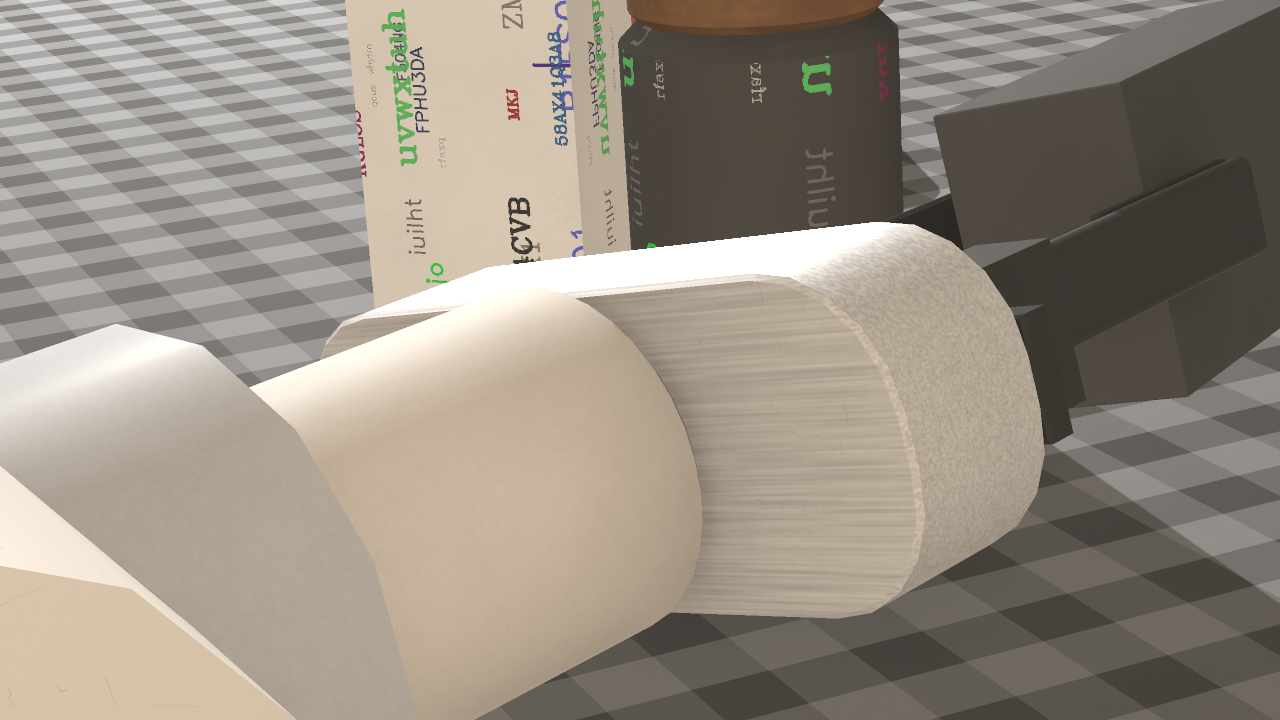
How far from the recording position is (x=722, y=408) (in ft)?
1.18

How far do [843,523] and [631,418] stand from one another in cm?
3.4

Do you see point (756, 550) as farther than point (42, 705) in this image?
Yes

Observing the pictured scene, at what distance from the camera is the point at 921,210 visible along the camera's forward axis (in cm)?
48.6

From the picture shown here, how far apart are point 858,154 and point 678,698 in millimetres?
119

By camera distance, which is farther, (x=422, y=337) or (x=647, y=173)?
(x=647, y=173)

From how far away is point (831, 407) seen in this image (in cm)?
34.5

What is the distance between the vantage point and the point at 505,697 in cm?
35.3

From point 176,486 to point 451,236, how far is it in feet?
1.08

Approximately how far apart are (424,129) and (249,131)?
439 millimetres

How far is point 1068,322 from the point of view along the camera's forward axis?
1.292 ft

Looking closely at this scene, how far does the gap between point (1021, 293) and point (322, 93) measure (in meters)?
0.75

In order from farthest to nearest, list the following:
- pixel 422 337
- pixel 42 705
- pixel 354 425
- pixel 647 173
pixel 647 173 → pixel 422 337 → pixel 354 425 → pixel 42 705

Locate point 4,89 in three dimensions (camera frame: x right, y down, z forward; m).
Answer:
(-0.291, -0.124, 1.153)

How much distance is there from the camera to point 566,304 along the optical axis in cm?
36.8

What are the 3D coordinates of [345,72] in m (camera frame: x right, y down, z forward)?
(-0.134, -0.131, 1.143)

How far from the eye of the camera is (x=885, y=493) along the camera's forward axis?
0.34 meters

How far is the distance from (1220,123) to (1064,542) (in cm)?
14.1

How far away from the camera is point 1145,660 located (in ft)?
1.70

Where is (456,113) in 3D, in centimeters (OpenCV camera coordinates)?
(-4.5, -6.0, 61.1)

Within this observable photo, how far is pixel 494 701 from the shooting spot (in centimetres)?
35.1

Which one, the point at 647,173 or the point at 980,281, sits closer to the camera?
the point at 980,281

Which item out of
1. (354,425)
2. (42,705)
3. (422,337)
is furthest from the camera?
(422,337)
